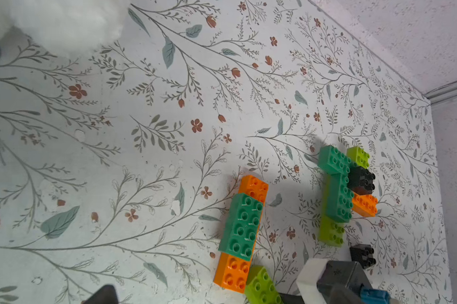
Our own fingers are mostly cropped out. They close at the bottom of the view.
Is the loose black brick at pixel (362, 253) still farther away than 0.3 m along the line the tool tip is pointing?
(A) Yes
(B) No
B
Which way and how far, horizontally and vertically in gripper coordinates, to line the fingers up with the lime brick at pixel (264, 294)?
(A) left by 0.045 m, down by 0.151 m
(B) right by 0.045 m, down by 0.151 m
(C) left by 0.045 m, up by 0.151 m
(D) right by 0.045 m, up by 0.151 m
B
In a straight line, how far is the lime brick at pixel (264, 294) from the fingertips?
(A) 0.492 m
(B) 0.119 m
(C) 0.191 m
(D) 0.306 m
C
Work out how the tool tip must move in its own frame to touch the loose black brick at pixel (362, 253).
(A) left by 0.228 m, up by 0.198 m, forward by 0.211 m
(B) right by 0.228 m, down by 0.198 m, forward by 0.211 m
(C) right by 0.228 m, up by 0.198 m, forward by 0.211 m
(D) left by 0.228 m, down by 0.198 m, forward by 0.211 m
B
